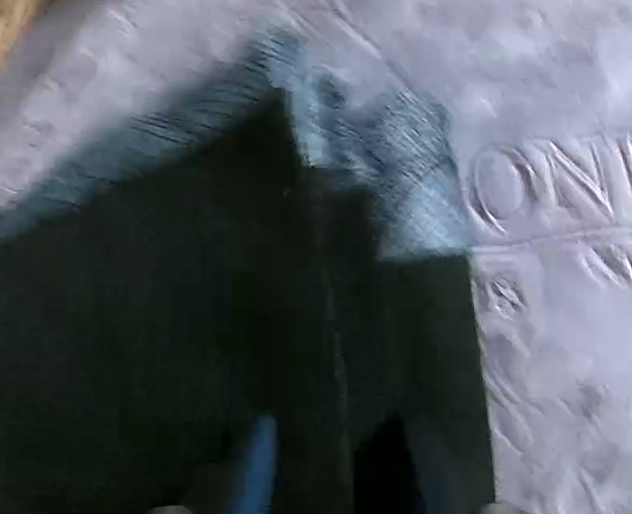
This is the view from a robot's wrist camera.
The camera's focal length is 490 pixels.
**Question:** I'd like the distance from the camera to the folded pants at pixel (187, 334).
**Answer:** 14 cm

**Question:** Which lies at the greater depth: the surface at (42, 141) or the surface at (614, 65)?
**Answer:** the surface at (42, 141)

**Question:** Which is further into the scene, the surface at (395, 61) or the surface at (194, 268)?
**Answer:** the surface at (395, 61)

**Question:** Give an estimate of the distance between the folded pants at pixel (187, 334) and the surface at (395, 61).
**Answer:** 12 cm

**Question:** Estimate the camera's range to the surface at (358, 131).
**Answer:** 15 cm

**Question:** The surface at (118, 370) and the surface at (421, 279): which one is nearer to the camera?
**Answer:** the surface at (421, 279)

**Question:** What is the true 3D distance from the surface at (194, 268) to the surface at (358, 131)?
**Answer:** 6 cm

